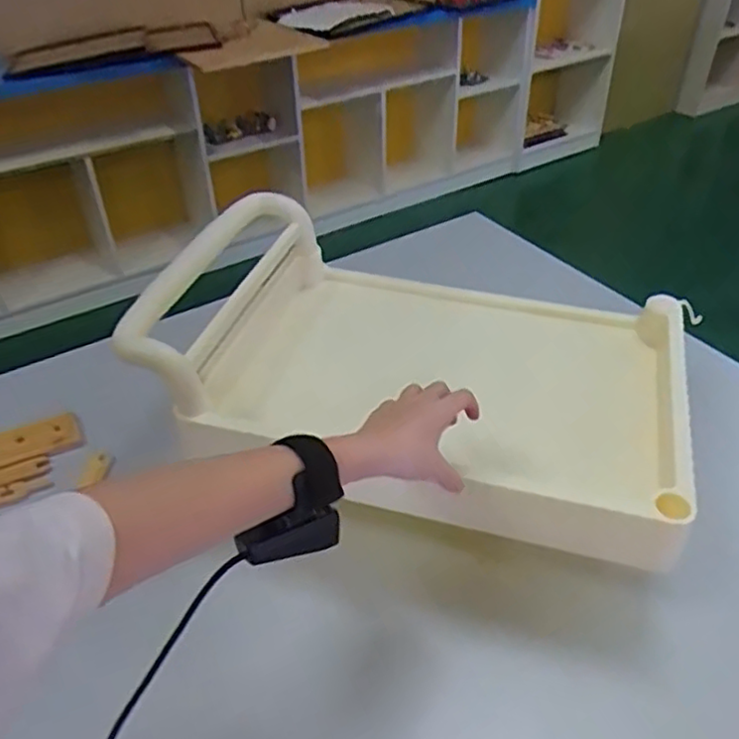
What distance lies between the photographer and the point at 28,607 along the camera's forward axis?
0.289 metres

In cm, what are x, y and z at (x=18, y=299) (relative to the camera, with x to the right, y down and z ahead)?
(-121.5, -24.4, 233.1)

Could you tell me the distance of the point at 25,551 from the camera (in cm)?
30.3

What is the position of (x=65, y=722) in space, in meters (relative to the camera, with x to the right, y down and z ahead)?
(-0.220, 0.256, 0.489)

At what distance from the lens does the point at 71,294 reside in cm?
241.8

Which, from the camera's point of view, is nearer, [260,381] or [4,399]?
[260,381]

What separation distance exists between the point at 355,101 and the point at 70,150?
42.92 inches

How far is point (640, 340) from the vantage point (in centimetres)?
77.6

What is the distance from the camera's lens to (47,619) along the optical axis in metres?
0.298

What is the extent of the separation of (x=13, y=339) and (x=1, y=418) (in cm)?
160.5

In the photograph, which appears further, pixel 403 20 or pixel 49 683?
pixel 403 20

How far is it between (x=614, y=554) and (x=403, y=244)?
2.150 feet

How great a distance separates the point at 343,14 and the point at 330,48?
111 mm

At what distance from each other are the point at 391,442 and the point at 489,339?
363 mm

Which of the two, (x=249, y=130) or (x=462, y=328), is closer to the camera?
(x=462, y=328)

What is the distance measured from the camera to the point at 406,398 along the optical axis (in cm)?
55.7

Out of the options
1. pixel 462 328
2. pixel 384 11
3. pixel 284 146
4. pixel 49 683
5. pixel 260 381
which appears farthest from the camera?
pixel 284 146

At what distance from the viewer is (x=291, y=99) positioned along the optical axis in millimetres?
2405

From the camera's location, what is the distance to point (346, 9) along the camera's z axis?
7.124ft

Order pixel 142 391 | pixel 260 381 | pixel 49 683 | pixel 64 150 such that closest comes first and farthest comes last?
pixel 49 683 → pixel 260 381 → pixel 142 391 → pixel 64 150

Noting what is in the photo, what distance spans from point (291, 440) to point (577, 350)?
1.509 ft

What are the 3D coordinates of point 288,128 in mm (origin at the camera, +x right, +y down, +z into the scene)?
(-306, -908, 2534)

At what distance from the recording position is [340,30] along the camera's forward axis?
215.6 cm
